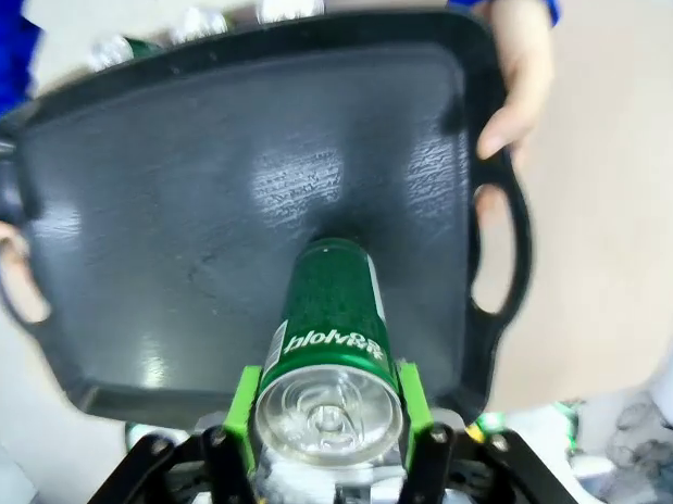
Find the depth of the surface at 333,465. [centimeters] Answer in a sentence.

The depth of the surface at 333,465 is 11.6 centimetres.

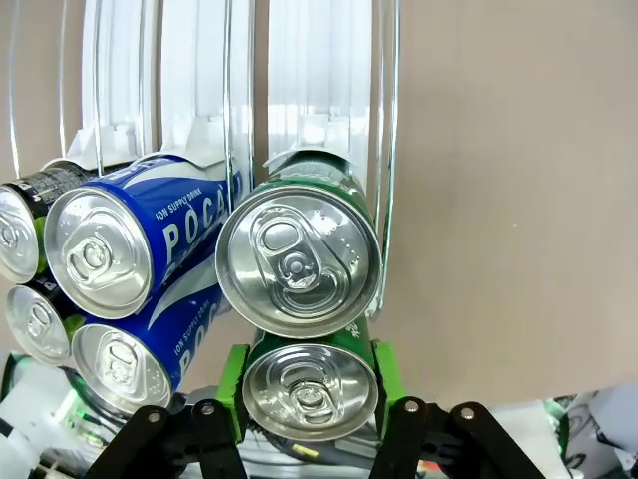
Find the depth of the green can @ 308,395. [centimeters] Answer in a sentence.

The depth of the green can @ 308,395 is 11.4 centimetres.

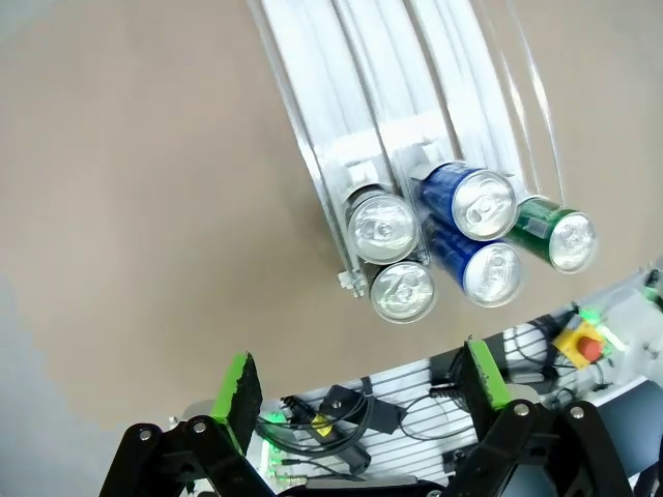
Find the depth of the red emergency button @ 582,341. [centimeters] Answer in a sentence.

The depth of the red emergency button @ 582,341 is 53.4 centimetres.

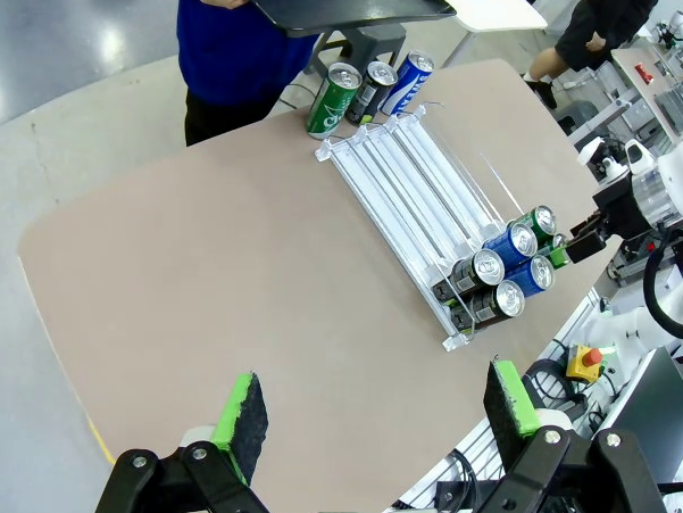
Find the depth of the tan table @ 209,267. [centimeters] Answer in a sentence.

The depth of the tan table @ 209,267 is 53.1 centimetres.

